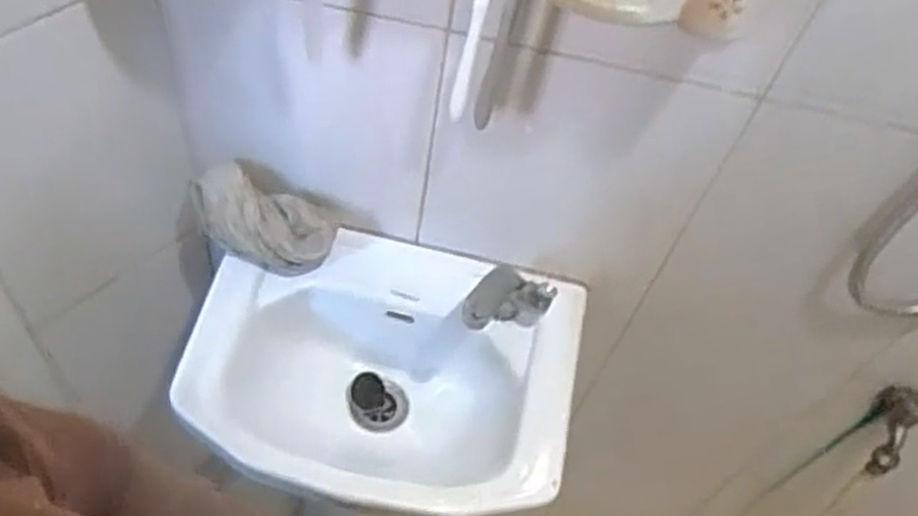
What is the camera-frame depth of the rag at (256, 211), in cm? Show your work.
Edge pixels: (193, 186), (330, 252)
Physical size parallel to the image plane ~ 15.9 cm
Size in the image = sqrt((330 - 193)**2 + (252 - 186)**2) = 152 px
Focal length ~ 820 px
Distance from the camera = focal length * physical size / size in the image = 820 * 15.9 / 152 = 85.8 cm
